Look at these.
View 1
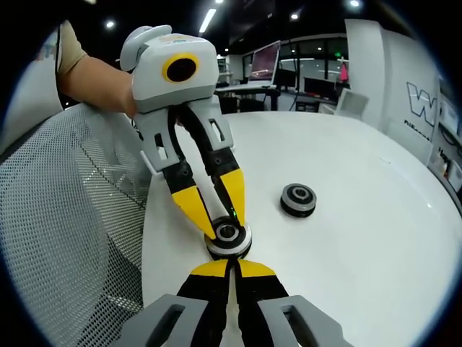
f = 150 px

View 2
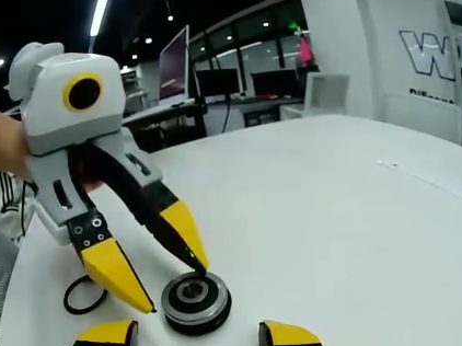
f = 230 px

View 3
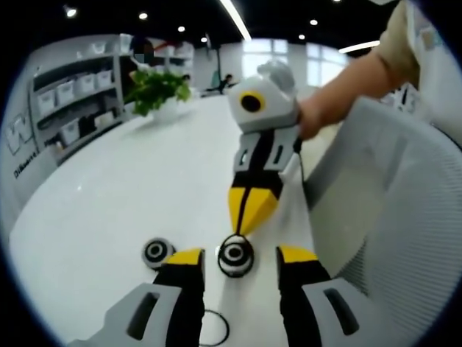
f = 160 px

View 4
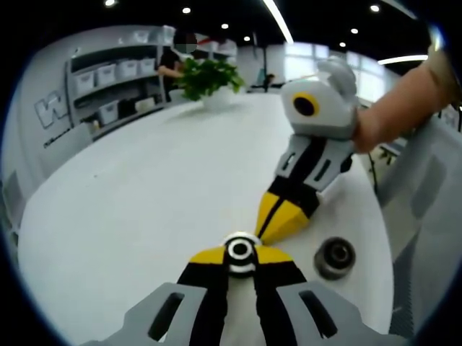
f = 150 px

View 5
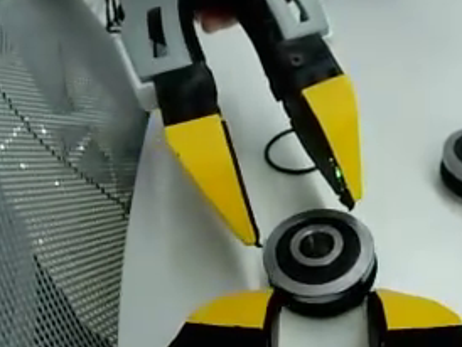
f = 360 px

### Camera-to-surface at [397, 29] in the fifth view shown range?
31.1 centimeters

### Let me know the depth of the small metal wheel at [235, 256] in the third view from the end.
14.7 centimeters

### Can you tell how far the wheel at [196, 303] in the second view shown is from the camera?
11.7 centimeters

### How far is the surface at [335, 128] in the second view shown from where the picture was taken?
66.1 centimeters

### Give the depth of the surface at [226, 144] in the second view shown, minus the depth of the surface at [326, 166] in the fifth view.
42.7 centimeters

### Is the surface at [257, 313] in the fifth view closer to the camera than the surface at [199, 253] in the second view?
yes

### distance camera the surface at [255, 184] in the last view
19.3 centimeters

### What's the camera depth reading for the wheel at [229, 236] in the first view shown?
12.5 centimeters

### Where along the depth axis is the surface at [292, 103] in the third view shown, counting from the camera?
15.2 centimeters

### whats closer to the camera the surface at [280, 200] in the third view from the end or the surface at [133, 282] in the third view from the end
the surface at [133, 282] in the third view from the end

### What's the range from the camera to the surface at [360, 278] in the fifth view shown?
11.5 centimeters

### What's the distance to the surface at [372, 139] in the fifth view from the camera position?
19.4 centimeters

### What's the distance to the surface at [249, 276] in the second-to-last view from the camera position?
11.8 centimeters

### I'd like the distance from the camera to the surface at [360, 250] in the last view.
12.2 centimeters

